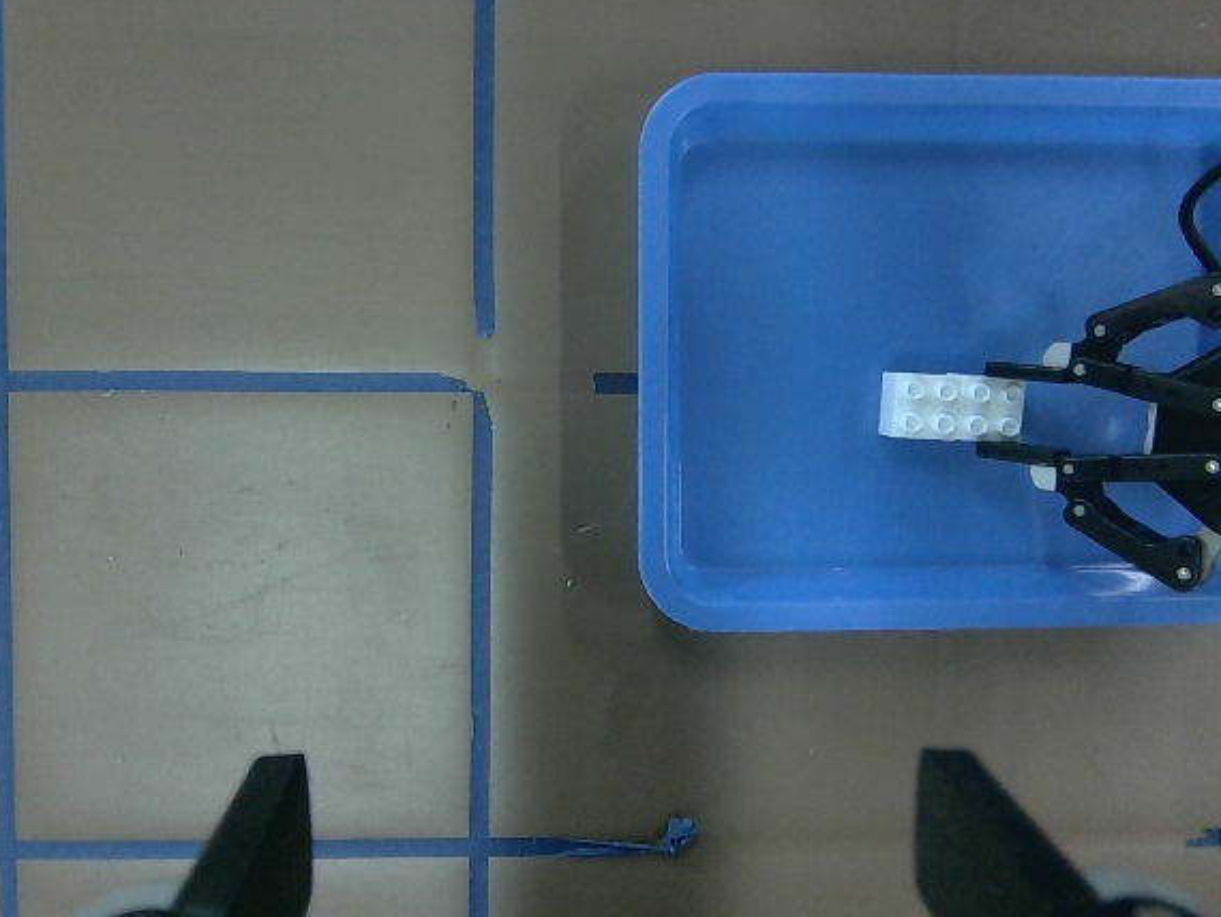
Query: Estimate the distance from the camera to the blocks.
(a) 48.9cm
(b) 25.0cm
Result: (a)
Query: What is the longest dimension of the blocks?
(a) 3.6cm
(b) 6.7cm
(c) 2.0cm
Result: (b)
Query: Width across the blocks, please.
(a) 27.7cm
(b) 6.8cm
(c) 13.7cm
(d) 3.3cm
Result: (d)
